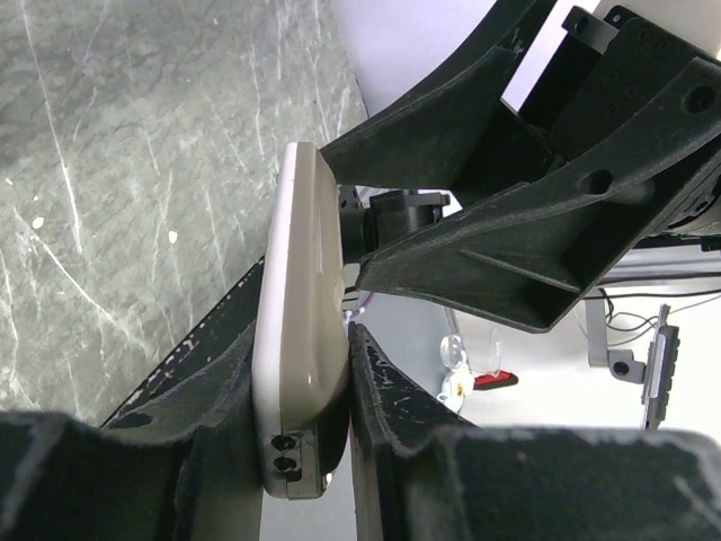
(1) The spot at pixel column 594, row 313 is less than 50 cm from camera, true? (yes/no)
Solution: No
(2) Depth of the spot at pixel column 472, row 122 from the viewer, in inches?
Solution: 8.6 in
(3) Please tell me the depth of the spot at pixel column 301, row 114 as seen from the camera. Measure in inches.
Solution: 22.4 in
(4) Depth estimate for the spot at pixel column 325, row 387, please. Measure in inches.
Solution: 4.0 in
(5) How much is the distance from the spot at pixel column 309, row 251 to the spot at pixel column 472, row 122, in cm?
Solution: 12.4 cm
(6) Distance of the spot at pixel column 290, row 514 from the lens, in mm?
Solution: 486 mm
